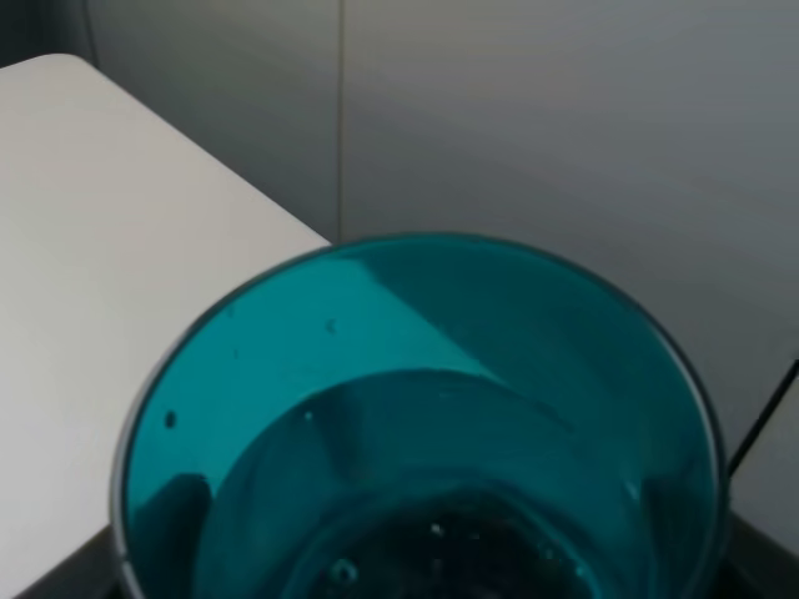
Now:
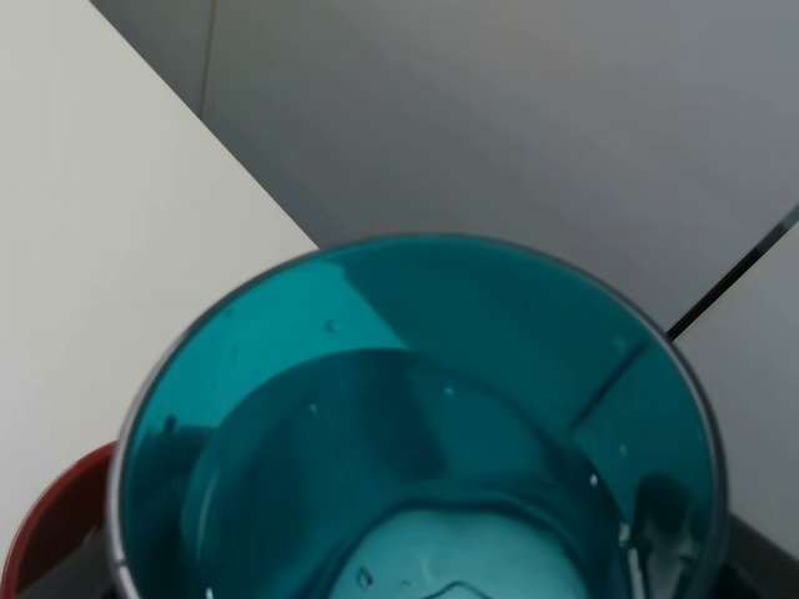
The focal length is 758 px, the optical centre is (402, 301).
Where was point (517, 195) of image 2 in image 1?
[632, 259]
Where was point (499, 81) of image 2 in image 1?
[595, 168]
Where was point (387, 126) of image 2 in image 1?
[505, 224]
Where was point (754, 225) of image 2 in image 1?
out of view
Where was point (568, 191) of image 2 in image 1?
[677, 247]
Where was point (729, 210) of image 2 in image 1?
out of view
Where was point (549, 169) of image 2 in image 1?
[656, 231]
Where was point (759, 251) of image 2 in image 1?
out of view
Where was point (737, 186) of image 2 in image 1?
out of view
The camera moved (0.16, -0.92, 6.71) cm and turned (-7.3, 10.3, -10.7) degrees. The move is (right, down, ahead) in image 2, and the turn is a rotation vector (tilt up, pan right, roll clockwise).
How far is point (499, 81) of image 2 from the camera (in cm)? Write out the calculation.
Match in image 1: (595, 168)
Lens distortion: small
Without the rotation = (595, 168) rotated by (7.3, -10.3, 10.7) degrees = (489, 98)
Shift in y = 98 − 81 = 17 px
Pixels from centre = 98 − 301 = -203 px
Depth = (focal length × move down − pixels from centre × move ahead) ÷ shift = (758 × (-0.92) − (-203) × 6.71) ÷ 17 = (-697.36 − (-1362.13)) ÷ 17 = 664.77 ÷ 17 = 39.1 cm
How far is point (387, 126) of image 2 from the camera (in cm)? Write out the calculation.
Match in image 1: (505, 224)
Lens distortion: small
Without the rotation = (505, 224) rotated by (7.3, -10.3, 10.7) degrees = (391, 134)
Shift in y = 134 − 126 = 8 px, too small to triangulate
Depth by eye ≈ 47.2 cm
